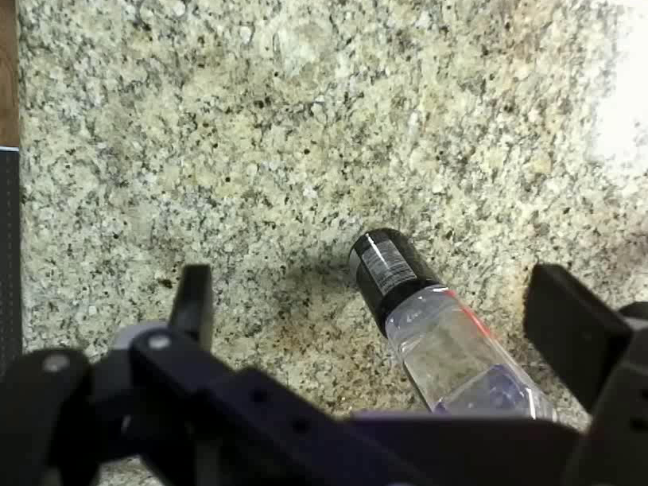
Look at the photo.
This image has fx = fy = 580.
Operator: please estimate depth for the spot at (x=497, y=231)
Robot: approximately 23.8 inches
Operator: Distance from camera to the spot at (x=595, y=159): does it exceed 10 inches?
Robot: yes
Operator: Of the spot at (x=233, y=277) and the bottle at (x=452, y=340), which sits deeper in the scene?
Robot: the spot at (x=233, y=277)
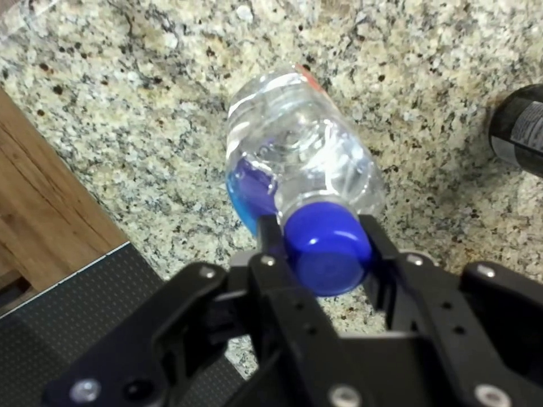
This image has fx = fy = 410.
Operator: please estimate depth for the spot at (x=141, y=26)
Robot: approximately 11.1 inches
Operator: Distance from camera to the spot at (x=11, y=371): does it exceed 90 inches?
Robot: no
Operator: Of the spot at (x=90, y=150) and the spot at (x=73, y=229), which sits deeper in the scene?
Robot: the spot at (x=73, y=229)
